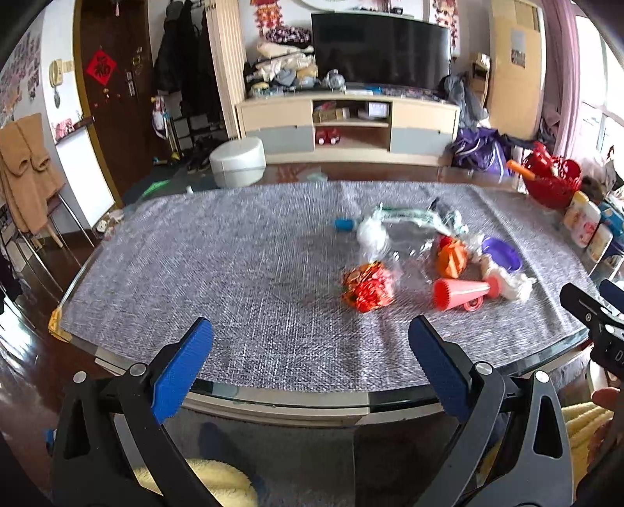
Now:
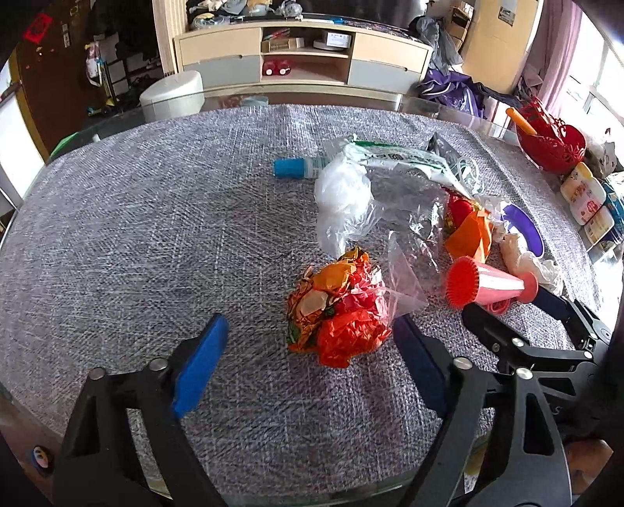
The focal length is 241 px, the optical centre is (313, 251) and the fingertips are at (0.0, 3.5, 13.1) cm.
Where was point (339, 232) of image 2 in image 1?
[369, 256]
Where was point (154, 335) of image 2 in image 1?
[265, 303]
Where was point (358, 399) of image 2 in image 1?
[377, 337]
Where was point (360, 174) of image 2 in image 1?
[379, 225]
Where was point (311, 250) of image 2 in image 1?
[355, 266]
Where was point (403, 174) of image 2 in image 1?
[404, 224]
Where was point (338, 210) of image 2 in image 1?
[368, 244]
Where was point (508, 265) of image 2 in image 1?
[482, 275]
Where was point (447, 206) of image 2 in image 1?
[438, 243]
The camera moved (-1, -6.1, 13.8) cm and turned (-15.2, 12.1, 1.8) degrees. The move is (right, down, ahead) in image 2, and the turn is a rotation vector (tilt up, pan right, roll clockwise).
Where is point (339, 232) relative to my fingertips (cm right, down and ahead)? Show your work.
In image 1: (369, 256)
Lens distortion: small
Corrected for the turn = (369, 256) rotated by (15.2, -12.1, -1.8) degrees = (317, 190)
Disparity in y = 190 - 232 = -42 px
Pixels from centre = 190 - 251 = -61 px
Depth = (focal length * move down - pixels from centre * move ahead) / disparity = (241 * (-6.1) - (-61) * 13.8) / (-42) = (-1470.1 - (-841.8)) / (-42) = -628.3 / (-42) = 15.0 cm
Right of the camera = (x - centre x) * depth / focal length = (339 - 313) * 15.0 / 241 = 1.6 cm
Down from the camera = (y - centre y) * depth / focal length = (232 - 251) * 15.0 / 241 = -1.2 cm
From the fingertips = (right, down, depth) - fingertips = (1.6, -1.2, 15.0) - (0.0, 3.5, 13.1) = (1.6, -4.7, 1.9) cm
Would closing now pinch that exact spot? no
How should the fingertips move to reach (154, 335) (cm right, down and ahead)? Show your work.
In image 1: (265, 303)
Lens distortion: too large to triangulate
Estimated depth ≈ 12.1 cm
Right of the camera ≈ -10.0 cm
Down from the camera ≈ 5.3 cm
From the fingertips = (right, down, depth) - fingertips = (-10.0, 5.3, 12.1) - (0.0, 3.5, 13.1) = (-10.0, 1.8, -1.0) cm
Would closing now pinch that exact spot? no
